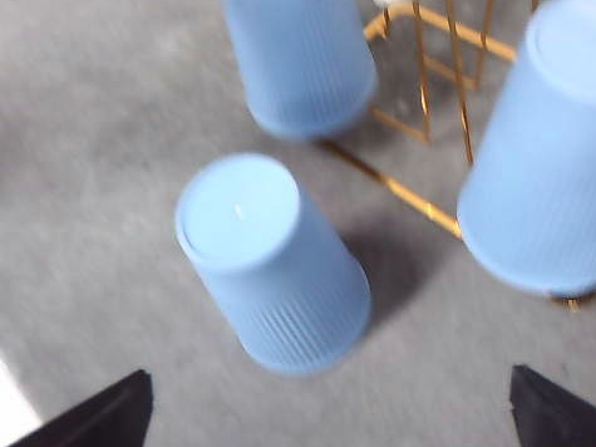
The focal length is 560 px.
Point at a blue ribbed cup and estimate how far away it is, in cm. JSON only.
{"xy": [272, 261], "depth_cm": 23.3}
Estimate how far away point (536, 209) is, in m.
0.221
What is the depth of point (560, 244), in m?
0.229
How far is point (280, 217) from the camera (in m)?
0.235
